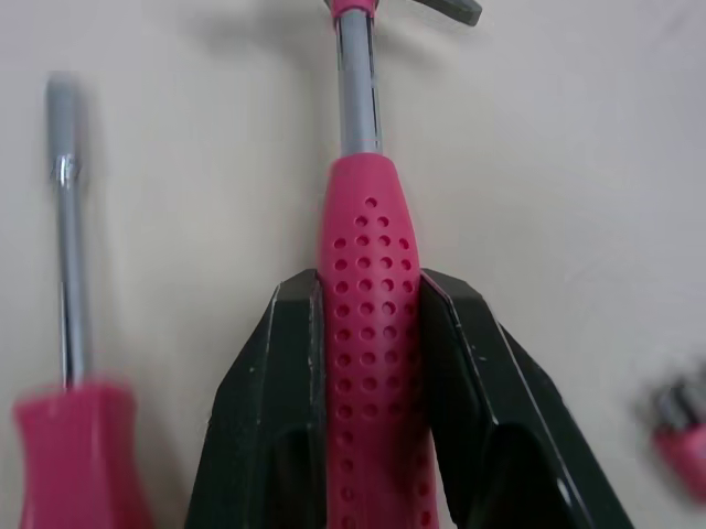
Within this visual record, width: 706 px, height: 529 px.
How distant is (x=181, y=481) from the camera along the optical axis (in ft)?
0.285

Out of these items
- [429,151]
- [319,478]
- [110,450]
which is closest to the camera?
[319,478]

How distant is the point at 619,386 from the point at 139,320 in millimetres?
109

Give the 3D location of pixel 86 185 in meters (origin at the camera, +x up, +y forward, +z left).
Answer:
(0.020, 0.109, 0.068)

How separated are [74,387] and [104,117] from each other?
73 mm

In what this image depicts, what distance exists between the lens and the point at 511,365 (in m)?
0.062

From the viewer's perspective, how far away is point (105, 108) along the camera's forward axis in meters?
0.119

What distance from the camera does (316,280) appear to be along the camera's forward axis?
0.276ft

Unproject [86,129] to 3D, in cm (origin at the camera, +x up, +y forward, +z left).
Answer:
(3.6, 11.6, 7.2)

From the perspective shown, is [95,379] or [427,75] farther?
[427,75]

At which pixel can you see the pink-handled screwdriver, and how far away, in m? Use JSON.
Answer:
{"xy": [70, 276], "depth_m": 0.099}

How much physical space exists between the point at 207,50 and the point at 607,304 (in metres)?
0.129

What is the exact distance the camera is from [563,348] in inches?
3.79

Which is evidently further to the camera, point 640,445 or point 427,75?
point 427,75

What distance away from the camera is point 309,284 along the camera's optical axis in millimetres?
79

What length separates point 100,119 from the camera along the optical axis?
0.117 metres

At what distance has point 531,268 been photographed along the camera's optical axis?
0.337 feet
